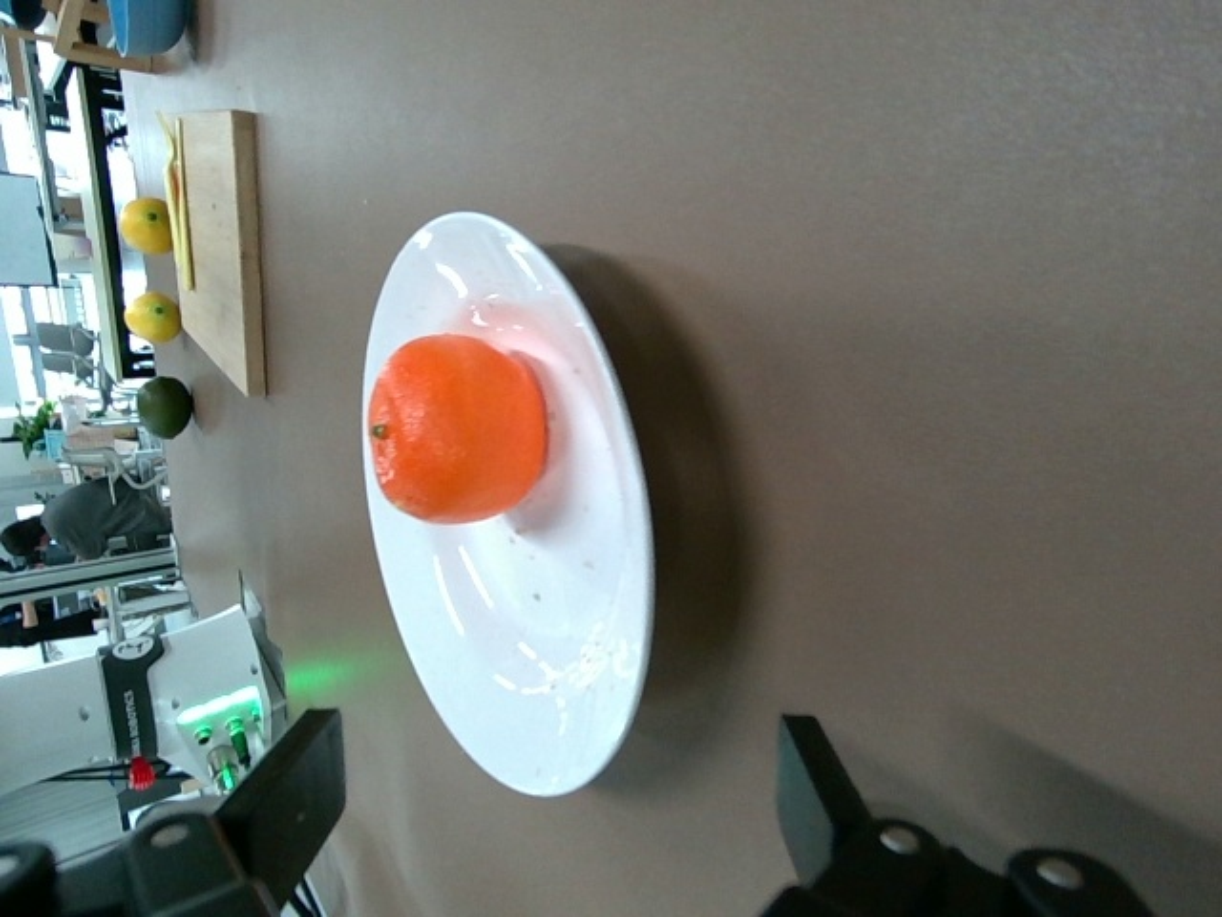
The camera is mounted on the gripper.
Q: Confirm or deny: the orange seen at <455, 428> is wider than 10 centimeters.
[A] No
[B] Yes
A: [A] No
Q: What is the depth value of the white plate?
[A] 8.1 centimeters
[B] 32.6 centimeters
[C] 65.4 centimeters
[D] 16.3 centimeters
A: [B] 32.6 centimeters
